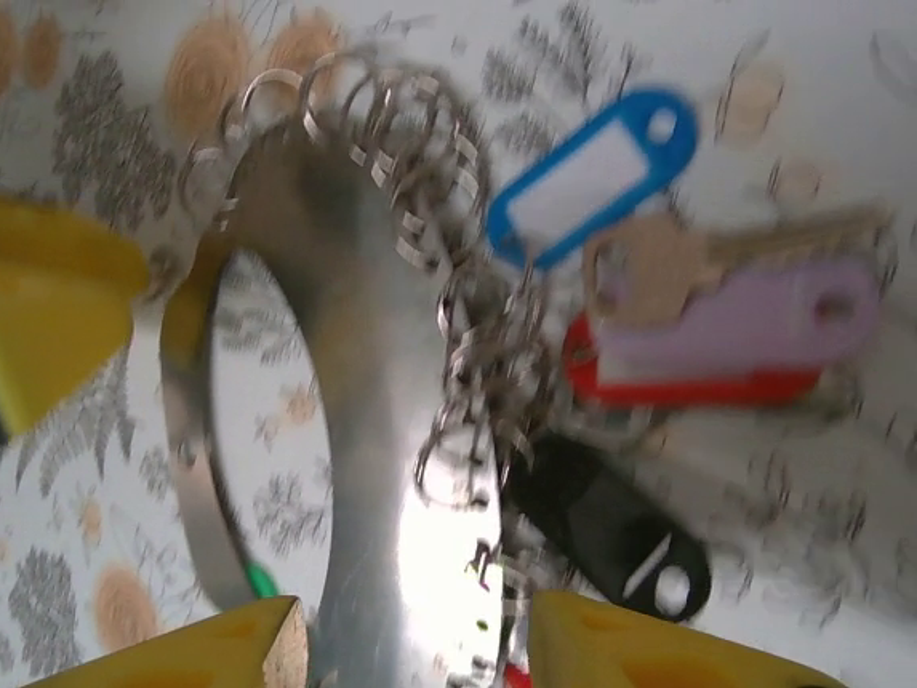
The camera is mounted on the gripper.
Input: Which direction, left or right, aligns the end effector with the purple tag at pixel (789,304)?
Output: right
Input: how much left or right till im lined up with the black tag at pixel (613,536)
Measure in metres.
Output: right by 0.039
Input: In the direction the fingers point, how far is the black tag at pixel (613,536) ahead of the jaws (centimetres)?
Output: 2.9
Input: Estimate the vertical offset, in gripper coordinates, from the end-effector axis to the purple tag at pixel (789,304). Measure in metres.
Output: up by 0.036
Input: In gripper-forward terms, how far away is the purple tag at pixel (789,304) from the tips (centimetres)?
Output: 4.2
